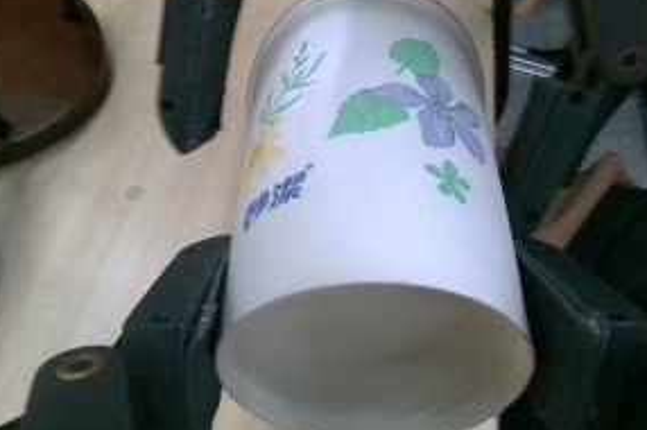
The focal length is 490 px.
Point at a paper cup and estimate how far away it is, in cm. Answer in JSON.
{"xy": [374, 351], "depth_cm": 7.4}
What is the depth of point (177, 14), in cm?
10.8
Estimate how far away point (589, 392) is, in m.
0.064
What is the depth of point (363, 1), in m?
0.097
